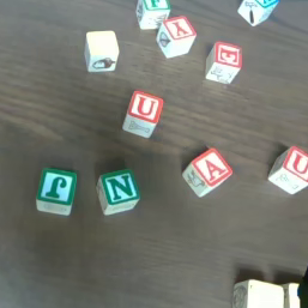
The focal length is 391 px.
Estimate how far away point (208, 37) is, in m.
0.468
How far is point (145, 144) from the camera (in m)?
0.393
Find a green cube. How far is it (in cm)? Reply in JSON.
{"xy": [55, 190], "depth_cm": 33.0}
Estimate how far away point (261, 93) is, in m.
0.441
